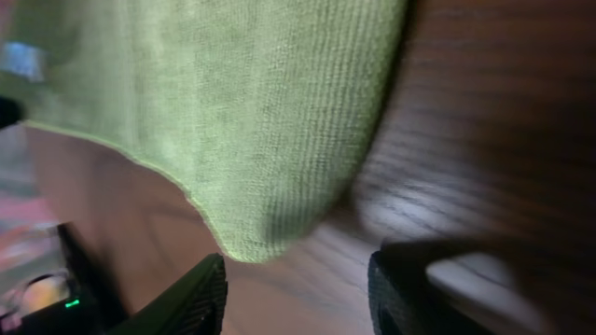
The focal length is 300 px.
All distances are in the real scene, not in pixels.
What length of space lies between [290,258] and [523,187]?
3.34 inches

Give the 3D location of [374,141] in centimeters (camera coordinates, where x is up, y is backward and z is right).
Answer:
(0.7, -8.7, 2.2)

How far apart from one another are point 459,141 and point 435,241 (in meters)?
0.028

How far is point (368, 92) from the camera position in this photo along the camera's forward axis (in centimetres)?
8.1

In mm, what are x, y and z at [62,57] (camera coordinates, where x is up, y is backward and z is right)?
(83, -223, -177)

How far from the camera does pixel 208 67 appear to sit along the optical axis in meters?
0.133

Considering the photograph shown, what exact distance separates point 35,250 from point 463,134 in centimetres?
134.4

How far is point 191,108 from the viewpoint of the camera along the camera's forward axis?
0.149 metres

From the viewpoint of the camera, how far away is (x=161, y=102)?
17.0cm

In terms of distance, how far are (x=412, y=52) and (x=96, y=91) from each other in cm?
22.6

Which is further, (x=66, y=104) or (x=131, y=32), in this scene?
(x=66, y=104)

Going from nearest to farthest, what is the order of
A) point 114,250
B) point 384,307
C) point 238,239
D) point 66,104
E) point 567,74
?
point 567,74 → point 384,307 → point 238,239 → point 66,104 → point 114,250

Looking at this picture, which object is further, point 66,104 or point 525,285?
point 66,104

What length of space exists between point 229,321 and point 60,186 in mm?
469

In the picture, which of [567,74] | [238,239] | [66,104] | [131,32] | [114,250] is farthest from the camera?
[114,250]

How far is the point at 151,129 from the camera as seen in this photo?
0.185 meters

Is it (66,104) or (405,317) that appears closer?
(405,317)

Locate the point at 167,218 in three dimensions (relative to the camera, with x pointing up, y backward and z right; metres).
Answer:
(-0.035, -0.203, -0.088)

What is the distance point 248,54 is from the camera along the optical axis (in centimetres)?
11.2

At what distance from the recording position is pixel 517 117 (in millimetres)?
63

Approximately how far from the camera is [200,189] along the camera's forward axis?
0.152 meters

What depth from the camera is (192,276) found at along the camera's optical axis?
0.250ft

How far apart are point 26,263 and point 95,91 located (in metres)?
1.150
